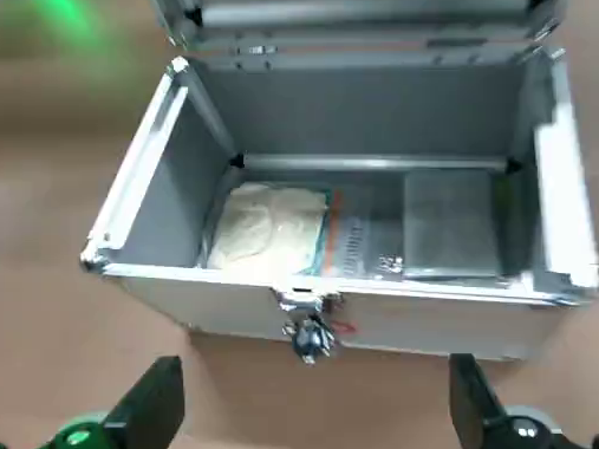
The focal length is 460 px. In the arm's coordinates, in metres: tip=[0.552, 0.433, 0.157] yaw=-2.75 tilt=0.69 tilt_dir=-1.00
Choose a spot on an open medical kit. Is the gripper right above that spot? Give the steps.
Open medical kit: at (468, 320)
Where the gripper would land: (371, 417)
Gap right in the picture ≈ 0.059 m
Gap up in the picture ≈ 0.032 m
Picture right, in the arm's axes = (cos(yaw), sin(yaw)) = (cos(-2.75), sin(-2.75)) = (-0.924, -0.382)
Picture up, in the arm's axes = (-sin(yaw), cos(yaw)) = (0.382, -0.924)
Move = gap right × picture right + gap up × picture up = 0.059 × (-0.924, -0.382) + 0.032 × (0.382, -0.924) = (-0.042, -0.052) m
Goal = tip + move = (0.552, 0.433) + (-0.042, -0.052) = (0.510, 0.381) m
Distance to move = √((-0.042)² + (-0.052)²) = 0.067 m
Lined up (within 0.02 m)? 0.067 ≥ 0.02, so no
